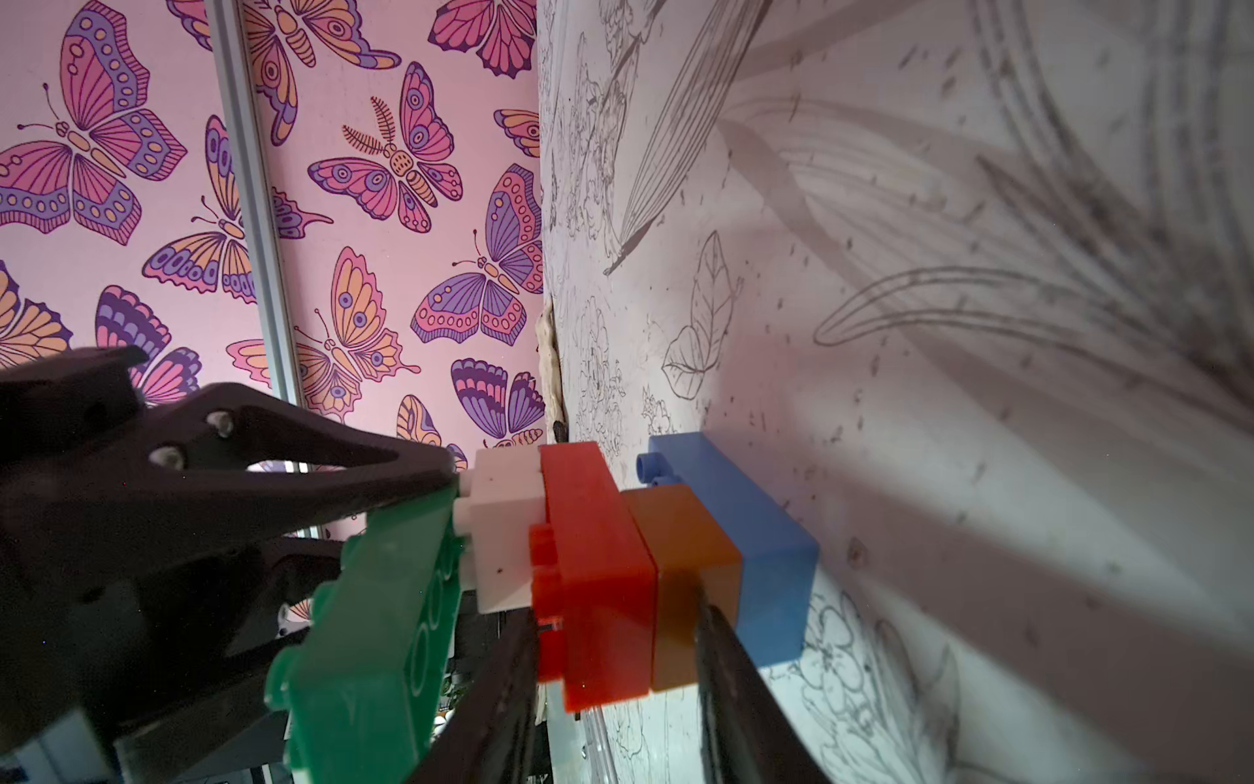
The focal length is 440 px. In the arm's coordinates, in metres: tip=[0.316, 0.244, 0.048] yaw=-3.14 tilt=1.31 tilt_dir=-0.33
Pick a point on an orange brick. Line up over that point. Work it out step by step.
Orange brick: pixel (694, 553)
Going straight down, the gripper lands at: (619, 635)
Gap right in the image: about 0.000 m
Gap up in the image: about 0.015 m
Image right, in the arm's axes = (cos(yaw), sin(yaw)) = (cos(-3.14), sin(-3.14)) = (-1.000, -0.002)
Image up, in the arm's axes = (-sin(yaw), cos(yaw)) = (0.002, -1.000)
Move = gap right * image right + gap up * image up = 0.000 * (-1.000, -0.002) + 0.015 * (0.002, -1.000) = (0.000, -0.015) m
Target = tip + move = (0.316, 0.244) + (0.000, -0.015) = (0.316, 0.229) m
Length of the move = sqrt(0.000^2 + (-0.015)^2) = 0.015 m
Lined up to begin with (within 0.02 m)? 0.015 < 0.02, so yes
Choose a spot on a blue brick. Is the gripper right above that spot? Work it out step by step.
Blue brick: pixel (777, 548)
Going straight down, the gripper lands at: (619, 635)
Gap right in the image: about 0.003 m
Gap up in the image: about 0.016 m
Image right, in the arm's axes = (cos(yaw), sin(yaw)) = (cos(-3.14), sin(-3.14)) = (-1.000, -0.002)
Image up, in the arm's axes = (-sin(yaw), cos(yaw)) = (0.002, -1.000)
Move = gap right * image right + gap up * image up = 0.003 * (-1.000, -0.002) + 0.016 * (0.002, -1.000) = (-0.003, -0.016) m
Target = tip + move = (0.316, 0.244) + (-0.003, -0.016) = (0.313, 0.228) m
Length of the move = sqrt((-0.003)^2 + (-0.016)^2) = 0.016 m
Lined up (within 0.02 m)? 0.016 < 0.02, so yes
